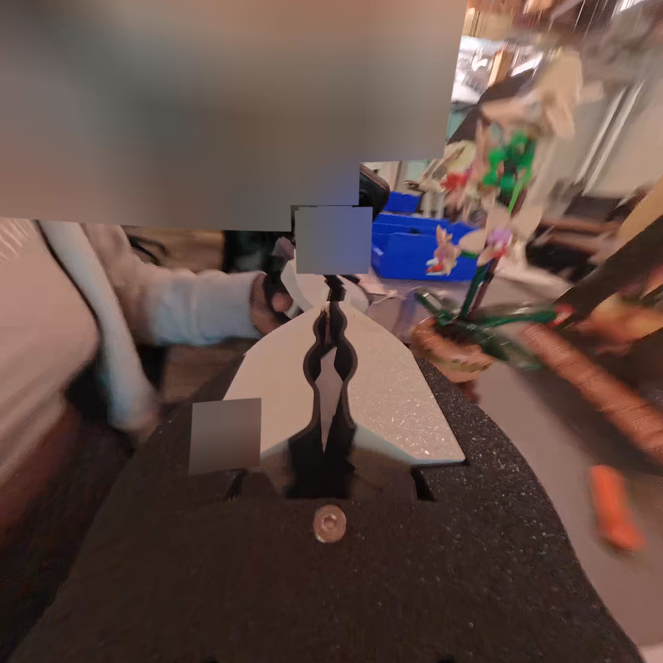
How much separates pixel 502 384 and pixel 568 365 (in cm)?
7.0

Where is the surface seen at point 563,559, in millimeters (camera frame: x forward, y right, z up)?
(48, 40, -40)

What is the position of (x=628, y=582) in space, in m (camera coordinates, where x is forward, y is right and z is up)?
(0.179, 0.191, -0.161)

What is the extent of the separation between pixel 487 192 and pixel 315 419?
7.20 inches

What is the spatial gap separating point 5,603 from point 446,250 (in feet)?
1.274

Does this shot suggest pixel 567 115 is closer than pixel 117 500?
No

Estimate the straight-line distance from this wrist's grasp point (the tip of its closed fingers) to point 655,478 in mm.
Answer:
345

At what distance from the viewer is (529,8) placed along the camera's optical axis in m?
3.765

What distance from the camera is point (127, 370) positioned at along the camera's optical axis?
0.879 ft

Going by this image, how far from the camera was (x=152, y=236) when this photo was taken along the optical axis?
3196 millimetres

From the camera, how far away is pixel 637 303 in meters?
0.290

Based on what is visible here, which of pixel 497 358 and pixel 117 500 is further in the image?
pixel 497 358

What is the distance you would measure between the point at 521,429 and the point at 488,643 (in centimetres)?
30.5

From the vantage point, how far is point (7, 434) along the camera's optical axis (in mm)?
174

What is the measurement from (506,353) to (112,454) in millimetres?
357

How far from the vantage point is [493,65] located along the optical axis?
4353 millimetres

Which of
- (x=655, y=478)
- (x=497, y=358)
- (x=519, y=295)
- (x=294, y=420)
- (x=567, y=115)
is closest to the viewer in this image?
(x=294, y=420)

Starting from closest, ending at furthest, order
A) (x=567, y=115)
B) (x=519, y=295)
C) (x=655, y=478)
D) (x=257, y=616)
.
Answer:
(x=257, y=616)
(x=567, y=115)
(x=655, y=478)
(x=519, y=295)

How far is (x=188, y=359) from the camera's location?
0.872 feet

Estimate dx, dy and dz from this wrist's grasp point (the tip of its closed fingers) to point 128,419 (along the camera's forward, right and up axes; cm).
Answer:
(14.2, -20.7, -10.1)

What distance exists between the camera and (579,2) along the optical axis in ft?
11.698

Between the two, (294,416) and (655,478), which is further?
(655,478)

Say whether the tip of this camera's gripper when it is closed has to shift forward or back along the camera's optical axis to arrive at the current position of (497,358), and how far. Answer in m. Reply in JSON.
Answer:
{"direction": "forward", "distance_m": 0.054}

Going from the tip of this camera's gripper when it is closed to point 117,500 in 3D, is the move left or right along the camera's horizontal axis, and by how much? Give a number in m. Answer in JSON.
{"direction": "left", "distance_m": 0.041}

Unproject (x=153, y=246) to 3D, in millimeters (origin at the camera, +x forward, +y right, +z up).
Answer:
(2836, -1819, 868)

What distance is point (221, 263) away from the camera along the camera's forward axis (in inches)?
44.19

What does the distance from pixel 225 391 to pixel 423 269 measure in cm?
61.5
